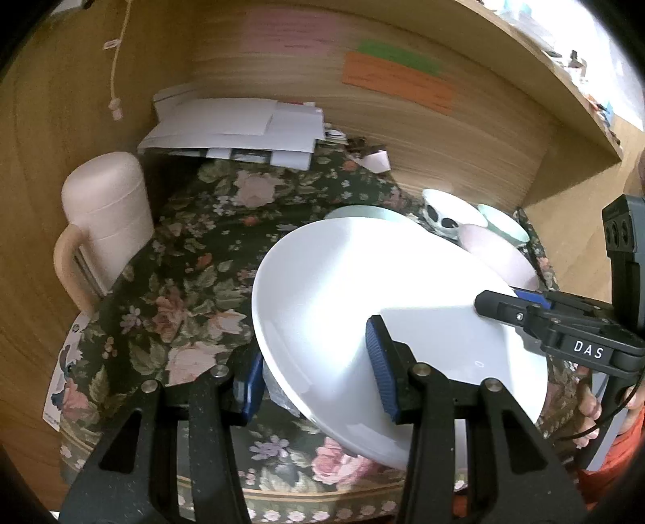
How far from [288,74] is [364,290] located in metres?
0.37

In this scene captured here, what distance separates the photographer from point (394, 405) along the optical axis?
0.217 feet

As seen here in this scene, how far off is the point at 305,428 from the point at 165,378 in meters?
0.12

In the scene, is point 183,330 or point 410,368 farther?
point 183,330

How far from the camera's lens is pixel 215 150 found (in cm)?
22.3

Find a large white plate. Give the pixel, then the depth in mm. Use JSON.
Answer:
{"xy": [383, 306], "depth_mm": 145}

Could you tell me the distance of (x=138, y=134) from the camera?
0.665 feet

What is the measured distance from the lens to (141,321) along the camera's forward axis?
0.560 feet

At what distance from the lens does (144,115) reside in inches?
8.07

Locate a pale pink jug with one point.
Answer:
[109,213]

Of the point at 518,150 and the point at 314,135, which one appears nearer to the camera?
the point at 314,135

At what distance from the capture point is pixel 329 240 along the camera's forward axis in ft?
0.54

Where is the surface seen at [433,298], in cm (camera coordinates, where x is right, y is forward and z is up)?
(7.6, 15.7, -2.7)

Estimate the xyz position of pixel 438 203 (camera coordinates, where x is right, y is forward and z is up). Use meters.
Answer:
(0.241, 0.464, 0.116)

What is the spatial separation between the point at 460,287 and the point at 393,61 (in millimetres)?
373

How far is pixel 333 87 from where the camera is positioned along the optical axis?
0.34 metres

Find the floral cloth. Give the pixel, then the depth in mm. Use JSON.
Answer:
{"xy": [182, 290], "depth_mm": 229}

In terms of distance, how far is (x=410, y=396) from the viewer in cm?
6.7

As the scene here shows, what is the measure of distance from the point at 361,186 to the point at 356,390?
295 millimetres

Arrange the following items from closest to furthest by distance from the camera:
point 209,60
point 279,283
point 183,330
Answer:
1. point 279,283
2. point 183,330
3. point 209,60
